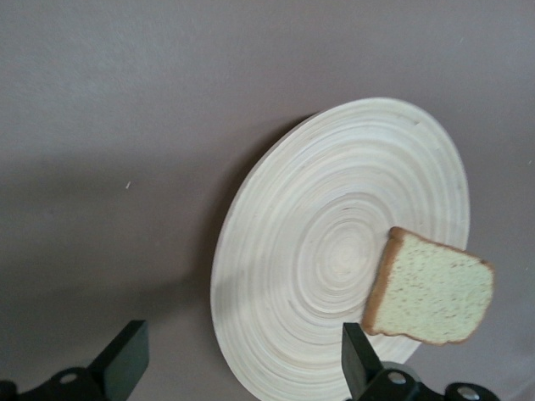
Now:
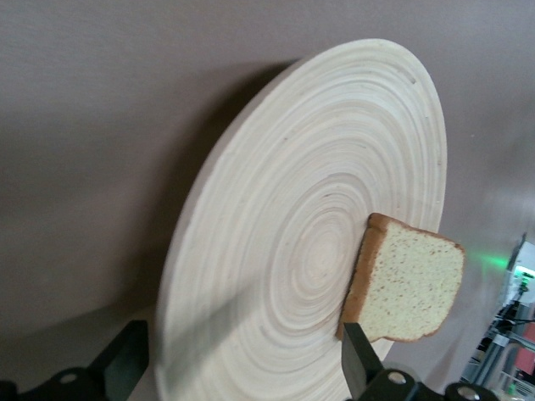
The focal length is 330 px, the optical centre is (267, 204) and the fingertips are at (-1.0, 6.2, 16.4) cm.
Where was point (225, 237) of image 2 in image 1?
[259, 229]
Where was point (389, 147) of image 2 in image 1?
[404, 173]
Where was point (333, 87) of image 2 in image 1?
[340, 132]
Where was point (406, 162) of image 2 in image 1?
[424, 185]
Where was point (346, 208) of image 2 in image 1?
[366, 220]
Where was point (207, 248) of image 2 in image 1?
[245, 233]
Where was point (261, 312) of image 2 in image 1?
[289, 289]
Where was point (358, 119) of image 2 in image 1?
[368, 152]
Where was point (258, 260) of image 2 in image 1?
[286, 250]
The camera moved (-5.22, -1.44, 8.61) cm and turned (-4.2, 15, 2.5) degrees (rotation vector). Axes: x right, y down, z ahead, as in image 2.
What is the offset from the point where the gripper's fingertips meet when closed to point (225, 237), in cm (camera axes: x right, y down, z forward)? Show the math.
Same point in image 1: (259, 229)
Lens distortion: small
With the camera's turn undone = (259, 229) rotated by (4.2, -15, -2.5) degrees = (171, 207)
Parallax in x = 171 - 225 = -54 px
Pixels from centre = 171 - 267 = -96 px
Depth = (focal length * move right - pixels from centre * move ahead) / parallax = (330 * (-5.22) - (-96) * 8.61) / (-54) = (-1722.6 - (-826.56)) / (-54) = -896.04 / (-54) = 16.6 cm
Right of the camera = (x - centre x) * depth / focal length = (225 - 267) * 16.6 / 330 = -2.1 cm
Down from the camera = (y - centre y) * depth / focal length = (237 - 204) * 16.6 / 330 = 1.7 cm
From the fingertips = (right, down, depth) - fingertips = (-2.1, 1.7, 16.6) - (-1.0, 6.2, 16.4) = (-1.1, -4.5, 0.2) cm
Between the fingers? no
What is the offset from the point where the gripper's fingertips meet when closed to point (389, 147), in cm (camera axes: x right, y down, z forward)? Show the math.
Same point in image 1: (404, 173)
Lens distortion: small
With the camera's turn undone = (404, 173) rotated by (4.2, -15, -2.5) degrees = (310, 147)
Parallax in x = 310 - 389 = -79 px
Pixels from centre = 310 - 267 = 43 px
Depth = (focal length * move right - pixels from centre * move ahead) / parallax = (330 * (-5.22) - 43 * 8.61) / (-79) = (-1722.6 - 370.23) / (-79) = -2092.83 / (-79) = 26.5 cm
Right of the camera: about 9.9 cm
Down from the camera: about -4.7 cm
From the fingertips = (right, down, depth) - fingertips = (9.9, -4.7, 26.5) - (-1.0, 6.2, 16.4) = (10.9, -10.9, 10.1) cm
Between the fingers? no
